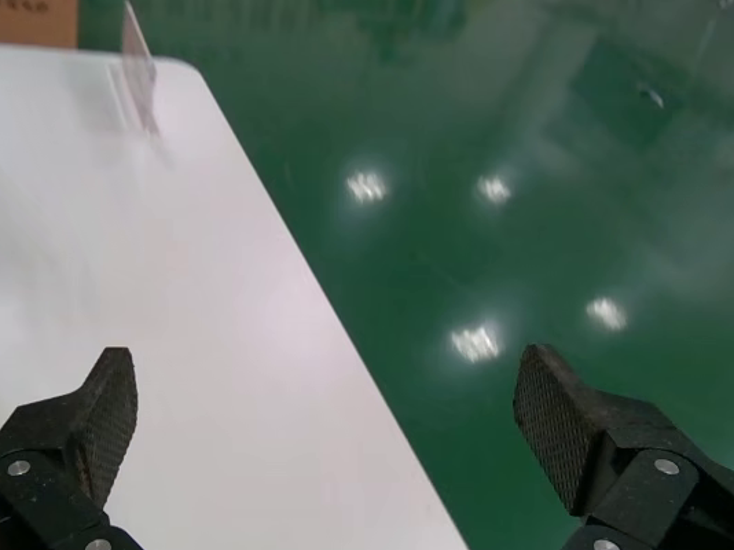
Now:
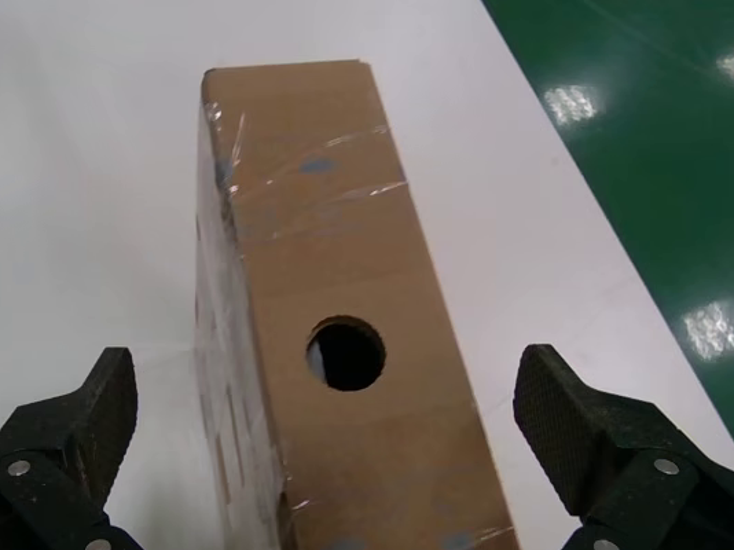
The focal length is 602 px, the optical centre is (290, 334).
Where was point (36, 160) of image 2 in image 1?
out of view
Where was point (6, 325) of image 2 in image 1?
out of view
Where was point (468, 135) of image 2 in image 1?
[357, 495]
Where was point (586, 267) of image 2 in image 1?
out of view
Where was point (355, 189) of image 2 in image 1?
out of view
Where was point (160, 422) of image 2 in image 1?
out of view
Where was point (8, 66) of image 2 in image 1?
out of view
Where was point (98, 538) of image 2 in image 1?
on the gripper
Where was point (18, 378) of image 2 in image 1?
out of view
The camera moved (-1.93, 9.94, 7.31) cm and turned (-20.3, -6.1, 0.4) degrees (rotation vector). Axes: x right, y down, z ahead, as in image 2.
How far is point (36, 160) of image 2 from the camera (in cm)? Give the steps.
Same point in image 1: out of view, so can't triangulate
Depth by eye ≈ 40.2 cm
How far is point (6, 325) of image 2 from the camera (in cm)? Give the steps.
Same point in image 1: out of view, so can't triangulate
Depth by eye ≈ 36.0 cm
